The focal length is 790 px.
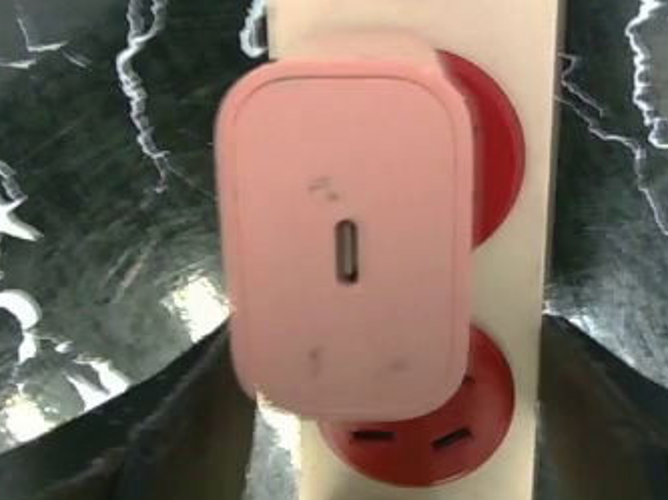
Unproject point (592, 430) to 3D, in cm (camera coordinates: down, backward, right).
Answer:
(2.4, -10.3, 3.5)

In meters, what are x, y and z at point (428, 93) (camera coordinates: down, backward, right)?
(-0.016, -0.080, 0.010)

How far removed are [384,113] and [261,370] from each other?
3.3 cm

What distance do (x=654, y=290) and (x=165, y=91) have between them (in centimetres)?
10.9

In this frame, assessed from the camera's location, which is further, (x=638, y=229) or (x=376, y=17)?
(x=638, y=229)

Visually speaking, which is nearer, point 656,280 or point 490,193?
point 490,193

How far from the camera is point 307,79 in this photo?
0.08m

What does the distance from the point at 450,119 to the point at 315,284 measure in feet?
0.08

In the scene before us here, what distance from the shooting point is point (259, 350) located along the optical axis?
92 millimetres

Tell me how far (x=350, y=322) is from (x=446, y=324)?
1.1 cm

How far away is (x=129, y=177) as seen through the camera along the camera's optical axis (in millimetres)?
167

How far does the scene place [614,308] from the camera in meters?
0.16

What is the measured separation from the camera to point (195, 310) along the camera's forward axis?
0.18 meters

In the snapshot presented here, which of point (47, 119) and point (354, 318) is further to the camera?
point (47, 119)

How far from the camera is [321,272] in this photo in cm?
8.8

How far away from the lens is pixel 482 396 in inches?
5.48

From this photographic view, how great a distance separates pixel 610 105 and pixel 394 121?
0.278 feet

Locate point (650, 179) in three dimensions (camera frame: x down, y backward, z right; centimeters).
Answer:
(-1.4, -15.4, 6.4)

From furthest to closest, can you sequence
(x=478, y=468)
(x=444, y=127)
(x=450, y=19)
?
(x=478, y=468), (x=450, y=19), (x=444, y=127)

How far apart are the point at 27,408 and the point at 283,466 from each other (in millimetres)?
61

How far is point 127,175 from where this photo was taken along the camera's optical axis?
16.7 centimetres

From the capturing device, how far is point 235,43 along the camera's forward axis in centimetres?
15.5

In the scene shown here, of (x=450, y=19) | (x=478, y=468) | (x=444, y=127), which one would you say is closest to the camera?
(x=444, y=127)
